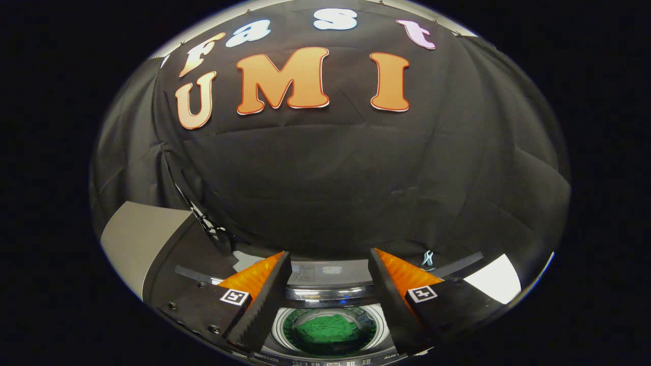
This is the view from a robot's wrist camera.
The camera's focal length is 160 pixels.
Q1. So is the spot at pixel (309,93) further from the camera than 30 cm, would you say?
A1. yes

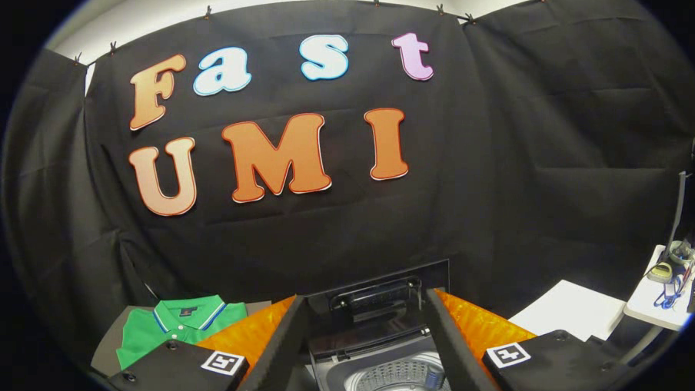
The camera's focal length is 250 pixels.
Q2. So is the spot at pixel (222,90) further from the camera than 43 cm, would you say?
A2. yes

